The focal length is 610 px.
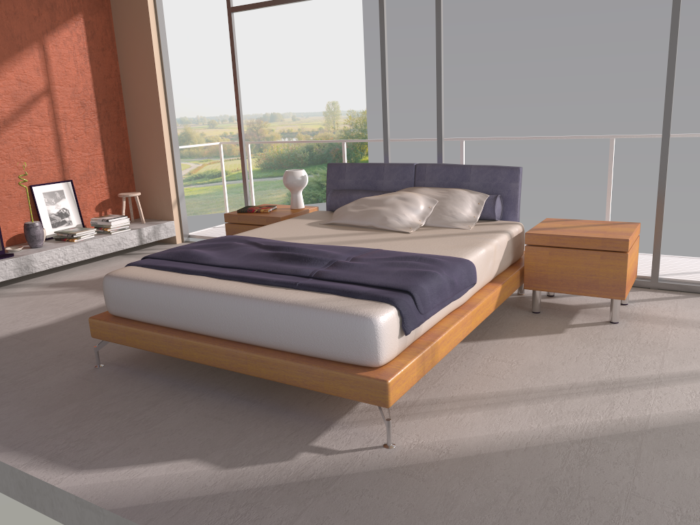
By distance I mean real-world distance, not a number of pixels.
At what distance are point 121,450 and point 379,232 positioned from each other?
2.19 meters

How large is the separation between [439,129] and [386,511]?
3.62 metres

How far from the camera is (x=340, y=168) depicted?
518cm

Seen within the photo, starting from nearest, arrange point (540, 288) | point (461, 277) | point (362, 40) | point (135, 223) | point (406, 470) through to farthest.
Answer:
point (406, 470), point (461, 277), point (540, 288), point (135, 223), point (362, 40)

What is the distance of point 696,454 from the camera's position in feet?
7.97

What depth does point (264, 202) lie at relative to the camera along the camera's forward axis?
24.3 m

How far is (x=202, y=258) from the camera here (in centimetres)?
353

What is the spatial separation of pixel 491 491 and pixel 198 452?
1.23m

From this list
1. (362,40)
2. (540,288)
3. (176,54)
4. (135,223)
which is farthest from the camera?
(362,40)

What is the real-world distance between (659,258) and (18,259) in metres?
5.28

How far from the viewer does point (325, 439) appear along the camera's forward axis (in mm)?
2667

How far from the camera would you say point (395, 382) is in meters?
2.56

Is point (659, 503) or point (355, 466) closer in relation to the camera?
point (659, 503)

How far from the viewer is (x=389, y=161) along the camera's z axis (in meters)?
5.40

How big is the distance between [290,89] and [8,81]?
1868cm

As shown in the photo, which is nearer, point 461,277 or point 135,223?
point 461,277

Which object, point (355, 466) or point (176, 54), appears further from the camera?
point (176, 54)

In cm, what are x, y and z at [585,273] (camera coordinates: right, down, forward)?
(149, 7, 383)

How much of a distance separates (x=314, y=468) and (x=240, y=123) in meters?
4.49

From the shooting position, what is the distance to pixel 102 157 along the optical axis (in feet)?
21.8

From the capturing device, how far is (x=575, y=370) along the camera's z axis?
3.23 m

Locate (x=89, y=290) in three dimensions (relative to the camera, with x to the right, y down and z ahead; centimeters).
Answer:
(-224, 24, 521)

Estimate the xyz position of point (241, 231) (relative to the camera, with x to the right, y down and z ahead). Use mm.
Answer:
(-941, -270, 5265)
